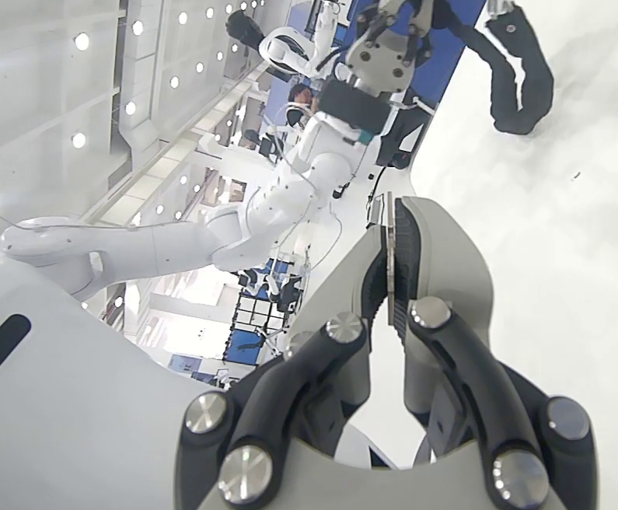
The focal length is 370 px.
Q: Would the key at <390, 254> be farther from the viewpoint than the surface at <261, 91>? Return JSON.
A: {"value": false}
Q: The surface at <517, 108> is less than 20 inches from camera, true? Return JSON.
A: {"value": true}
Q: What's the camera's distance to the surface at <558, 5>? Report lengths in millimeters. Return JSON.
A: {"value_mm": 406}
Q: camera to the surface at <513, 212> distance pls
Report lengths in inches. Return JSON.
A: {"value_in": 15.8}
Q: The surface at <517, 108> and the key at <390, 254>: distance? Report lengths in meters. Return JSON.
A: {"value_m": 0.379}
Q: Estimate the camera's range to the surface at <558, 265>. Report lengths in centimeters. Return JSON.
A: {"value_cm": 31.6}
